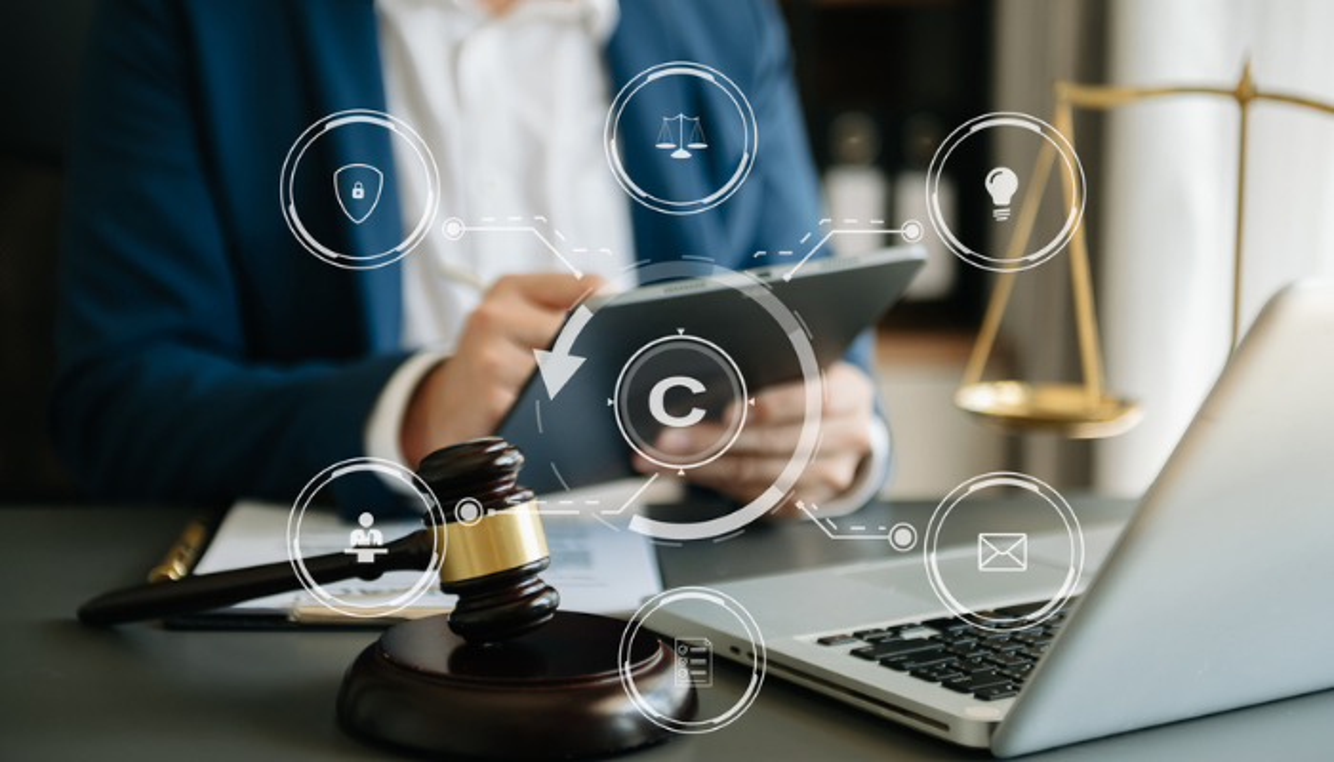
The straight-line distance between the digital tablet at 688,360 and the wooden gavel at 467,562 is twenty-four centimetres.
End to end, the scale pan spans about twelve centimetres.
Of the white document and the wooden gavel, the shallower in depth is the wooden gavel.
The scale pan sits one hundred twenty-one centimetres from the camera.
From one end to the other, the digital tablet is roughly twenty-three centimetres.
